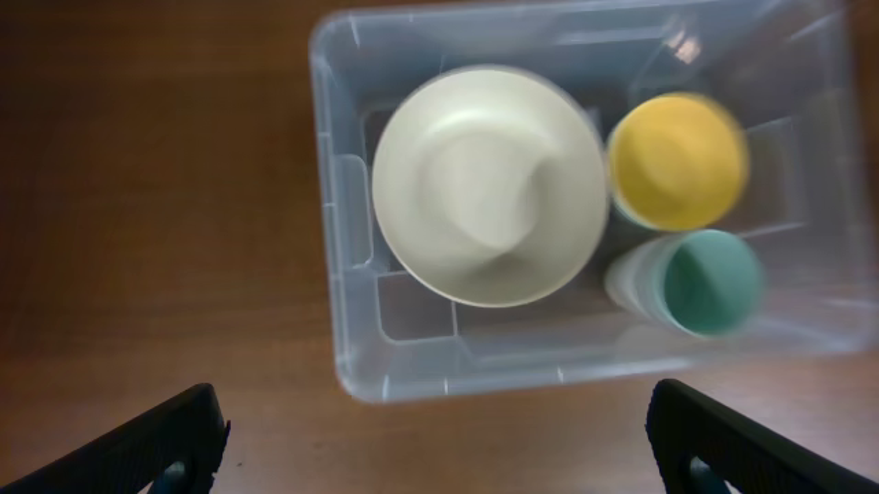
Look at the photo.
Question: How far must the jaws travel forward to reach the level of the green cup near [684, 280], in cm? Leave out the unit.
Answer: 27.4

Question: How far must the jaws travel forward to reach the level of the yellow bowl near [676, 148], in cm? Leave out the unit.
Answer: 35.8

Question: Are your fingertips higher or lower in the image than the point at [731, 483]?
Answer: higher

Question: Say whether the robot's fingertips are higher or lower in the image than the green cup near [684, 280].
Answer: lower

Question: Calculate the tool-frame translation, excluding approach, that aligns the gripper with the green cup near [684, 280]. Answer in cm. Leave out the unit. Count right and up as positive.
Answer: [21.8, -12.9]

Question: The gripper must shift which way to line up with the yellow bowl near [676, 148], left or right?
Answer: right

